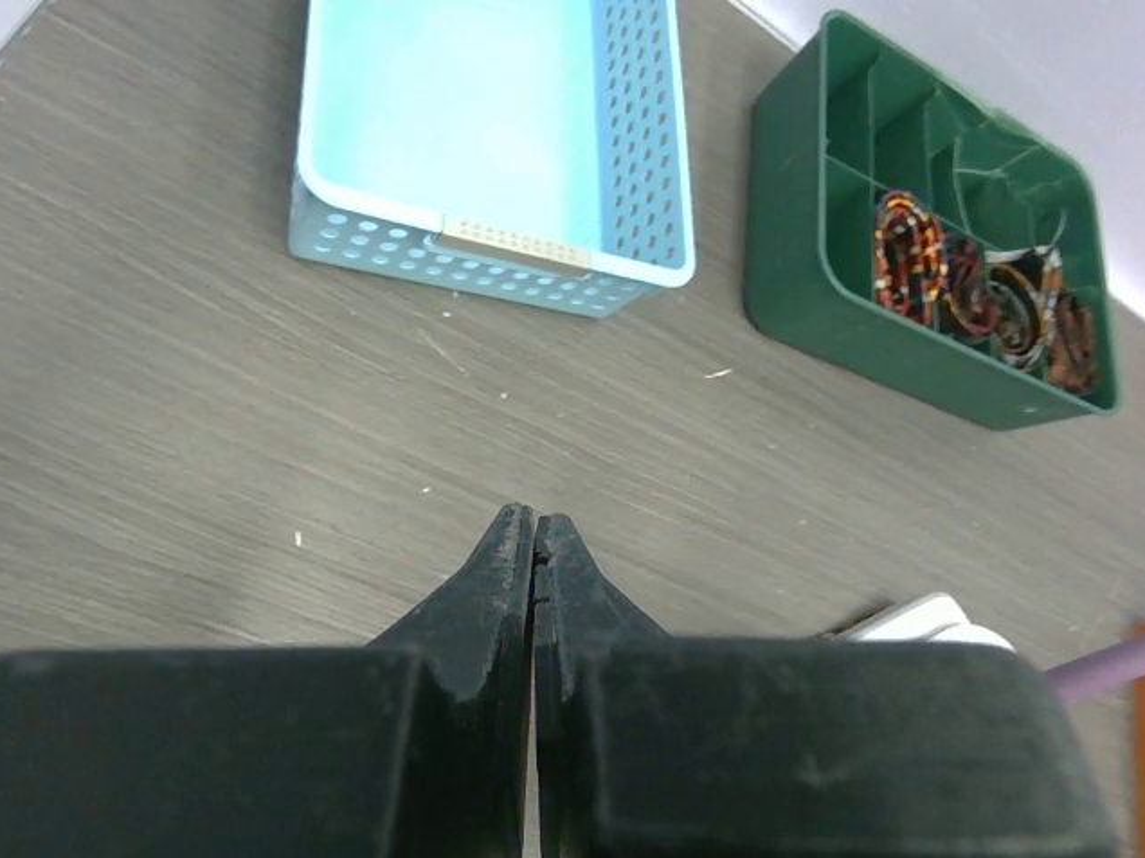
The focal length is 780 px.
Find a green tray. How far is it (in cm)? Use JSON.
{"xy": [870, 126], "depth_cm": 55.2}
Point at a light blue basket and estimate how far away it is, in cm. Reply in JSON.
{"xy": [494, 184], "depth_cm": 47.2}
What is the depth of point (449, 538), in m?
0.406
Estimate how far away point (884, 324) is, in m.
0.492
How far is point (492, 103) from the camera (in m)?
0.487
